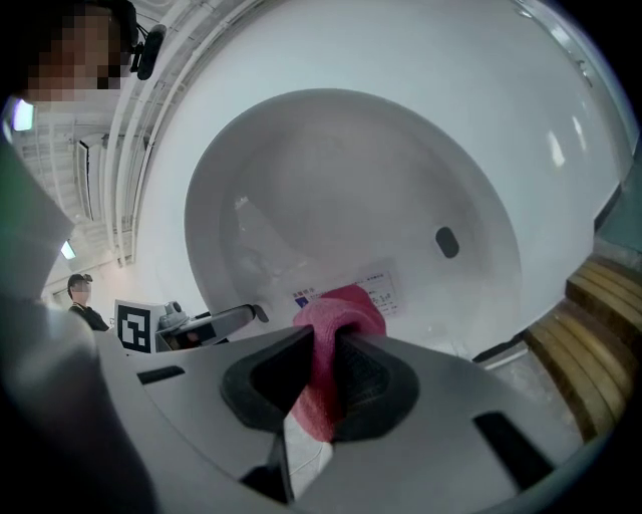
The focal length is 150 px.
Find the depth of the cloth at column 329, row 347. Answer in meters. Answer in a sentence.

Seen from the camera, the cloth at column 329, row 347 lies at a depth of 0.093 meters.

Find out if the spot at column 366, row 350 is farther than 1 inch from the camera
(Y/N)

Y

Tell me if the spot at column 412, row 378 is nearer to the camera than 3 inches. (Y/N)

Y

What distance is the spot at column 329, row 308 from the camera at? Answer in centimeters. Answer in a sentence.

Seen from the camera, the spot at column 329, row 308 lies at a depth of 10.5 centimeters.

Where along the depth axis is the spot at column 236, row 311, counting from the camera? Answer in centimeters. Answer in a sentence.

The z-distance from the camera to the spot at column 236, row 311 is 18.0 centimeters.

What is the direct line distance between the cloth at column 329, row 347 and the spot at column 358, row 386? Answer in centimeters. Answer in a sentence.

The distance from the cloth at column 329, row 347 to the spot at column 358, row 386 is 3.1 centimeters.

